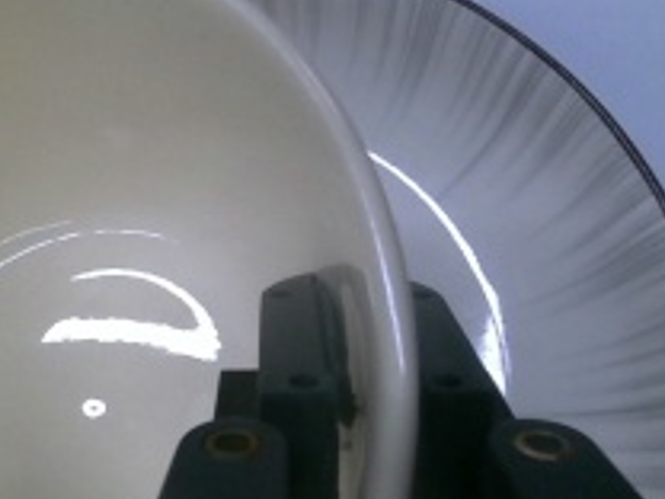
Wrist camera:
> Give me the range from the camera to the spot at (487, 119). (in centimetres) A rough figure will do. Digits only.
13
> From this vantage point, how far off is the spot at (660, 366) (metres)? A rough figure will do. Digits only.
0.12
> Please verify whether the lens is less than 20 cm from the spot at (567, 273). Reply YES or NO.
YES
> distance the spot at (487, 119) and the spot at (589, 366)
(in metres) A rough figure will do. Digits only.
0.05
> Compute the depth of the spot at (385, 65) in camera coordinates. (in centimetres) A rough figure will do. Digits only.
14
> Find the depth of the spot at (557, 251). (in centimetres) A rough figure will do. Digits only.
13
